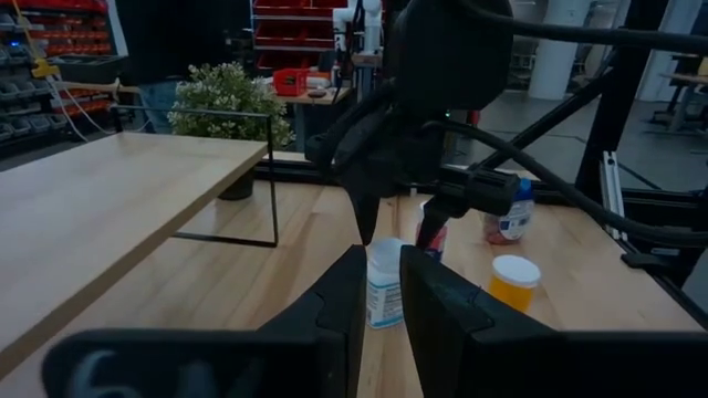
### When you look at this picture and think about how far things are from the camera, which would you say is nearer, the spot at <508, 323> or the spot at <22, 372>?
the spot at <508, 323>

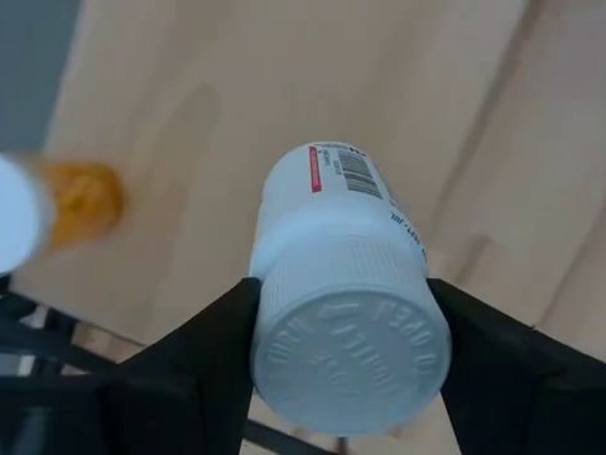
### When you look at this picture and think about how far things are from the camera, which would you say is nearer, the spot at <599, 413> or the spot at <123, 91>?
the spot at <599, 413>

